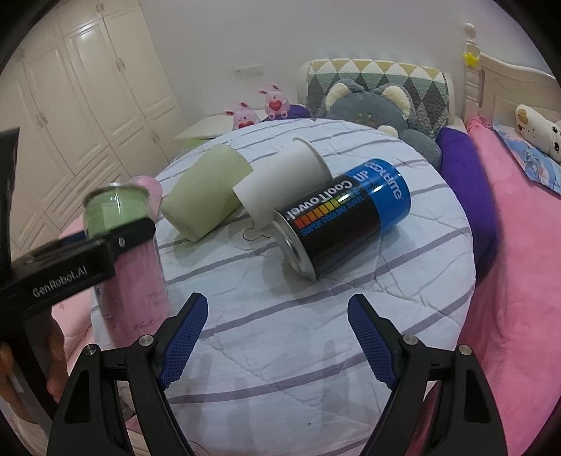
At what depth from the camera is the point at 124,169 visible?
146.2 cm

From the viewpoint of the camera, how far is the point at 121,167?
4.681 feet

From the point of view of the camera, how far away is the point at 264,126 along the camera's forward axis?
1.409 ft

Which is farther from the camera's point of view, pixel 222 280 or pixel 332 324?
pixel 222 280

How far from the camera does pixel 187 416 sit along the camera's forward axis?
0.118m

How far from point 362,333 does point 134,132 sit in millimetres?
2064

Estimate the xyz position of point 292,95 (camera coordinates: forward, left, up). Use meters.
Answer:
(1.124, -0.102, 0.898)

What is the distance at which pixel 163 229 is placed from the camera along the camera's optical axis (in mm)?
278

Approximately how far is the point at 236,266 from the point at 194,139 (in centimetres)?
141.6

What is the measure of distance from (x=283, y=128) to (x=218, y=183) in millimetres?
252

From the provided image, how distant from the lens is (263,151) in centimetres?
35.2

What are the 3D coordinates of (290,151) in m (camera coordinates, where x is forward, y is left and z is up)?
(0.200, -0.014, 0.087)

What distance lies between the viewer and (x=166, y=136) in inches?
66.16

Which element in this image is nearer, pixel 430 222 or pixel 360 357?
pixel 360 357

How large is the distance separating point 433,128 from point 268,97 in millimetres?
720

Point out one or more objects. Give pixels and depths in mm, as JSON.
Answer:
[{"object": "jar", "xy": [119, 218], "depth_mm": 118}]

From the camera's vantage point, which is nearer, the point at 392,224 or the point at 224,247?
the point at 392,224

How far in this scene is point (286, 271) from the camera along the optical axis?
0.625 feet
